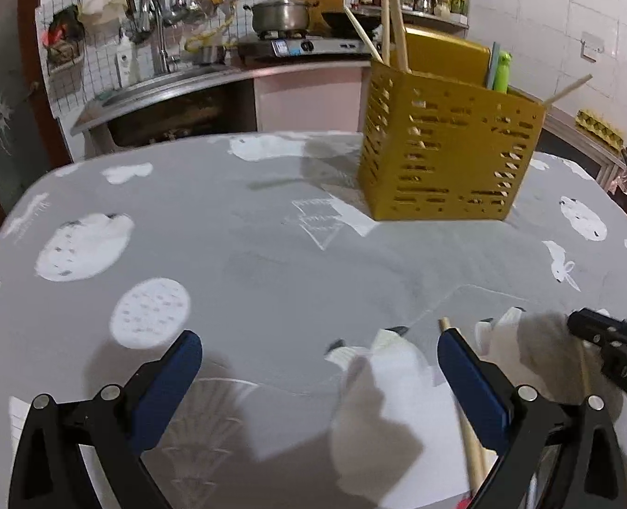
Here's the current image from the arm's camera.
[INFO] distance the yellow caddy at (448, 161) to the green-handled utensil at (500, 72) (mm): 136
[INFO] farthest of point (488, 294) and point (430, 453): point (488, 294)
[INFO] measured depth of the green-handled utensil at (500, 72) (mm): 202
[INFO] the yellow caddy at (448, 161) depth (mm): 206
